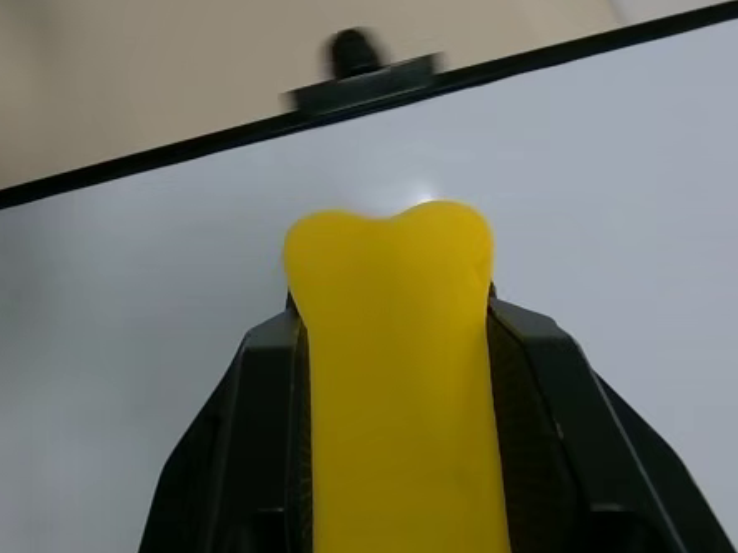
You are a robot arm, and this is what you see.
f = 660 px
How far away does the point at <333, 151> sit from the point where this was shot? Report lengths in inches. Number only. 5.0
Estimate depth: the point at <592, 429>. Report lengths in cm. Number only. 6.9
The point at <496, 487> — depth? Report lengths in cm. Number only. 8.2
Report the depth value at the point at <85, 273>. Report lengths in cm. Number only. 11.9
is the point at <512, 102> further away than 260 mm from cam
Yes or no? No
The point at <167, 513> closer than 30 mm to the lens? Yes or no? No
